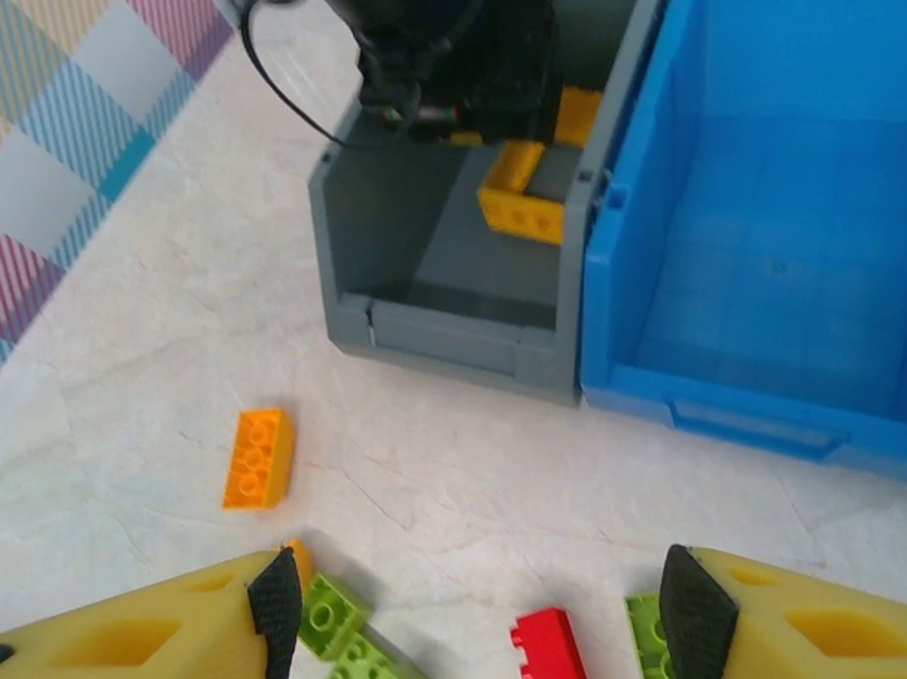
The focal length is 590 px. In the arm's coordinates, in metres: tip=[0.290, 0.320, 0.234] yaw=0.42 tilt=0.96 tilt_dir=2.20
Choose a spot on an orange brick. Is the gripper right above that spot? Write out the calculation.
Orange brick: pixel (256, 457)
Spot straight below the gripper: (608, 632)
Gap right in the image ≈ -0.204 m
Gap up in the image ≈ 0.102 m
Image right, in the arm's axes = (cos(yaw), sin(yaw)) = (cos(0.42), sin(0.42)) = (0.913, 0.408)
Image up, in the arm's axes = (-sin(yaw), cos(yaw)) = (-0.408, 0.913)
Move = gap right × image right + gap up × image up = -0.204 × (0.913, 0.408) + 0.102 × (-0.408, 0.913) = (-0.228, 0.010) m
Target = tip + move = (0.290, 0.320) + (-0.228, 0.010) = (0.062, 0.330) m
Length of the move = √((-0.228)² + 0.010²) = 0.228 m
Lined up (within 0.02 m)? 0.228 ≥ 0.02, so no
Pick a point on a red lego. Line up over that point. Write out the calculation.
Red lego: pixel (554, 661)
Spot straight below the gripper: (608, 632)
Gap right in the image ≈ -0.022 m
Gap up in the image ≈ -0.012 m
Image right, in the arm's axes = (cos(yaw), sin(yaw)) = (cos(0.42), sin(0.42)) = (0.913, 0.408)
Image up, in the arm's axes = (-sin(yaw), cos(yaw)) = (-0.408, 0.913)
Move = gap right × image right + gap up × image up = -0.022 × (0.913, 0.408) + (-0.012) × (-0.408, 0.913) = (-0.015, -0.020) m
Target = tip + move = (0.290, 0.320) + (-0.015, -0.020) = (0.275, 0.300) m
Length of the move = √((-0.015)² + (-0.020)²) = 0.025 m
Already lined up (within 0.02 m)? 0.025 ≥ 0.02, so no
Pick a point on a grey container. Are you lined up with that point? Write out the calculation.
Grey container: pixel (449, 335)
Spot straight below the gripper: (608, 632)
Gap right in the image ≈ -0.062 m
Gap up in the image ≈ 0.141 m
Image right, in the arm's axes = (cos(yaw), sin(yaw)) = (cos(0.42), sin(0.42)) = (0.913, 0.408)
Image up, in the arm's axes = (-sin(yaw), cos(yaw)) = (-0.408, 0.913)
Move = gap right × image right + gap up × image up = -0.062 × (0.913, 0.408) + 0.141 × (-0.408, 0.913) = (-0.114, 0.103) m
Target = tip + move = (0.290, 0.320) + (-0.114, 0.103) = (0.176, 0.423) m
Length of the move = √((-0.114)² + 0.103²) = 0.154 m
Lined up (within 0.02 m)? 0.154 ≥ 0.02, so no
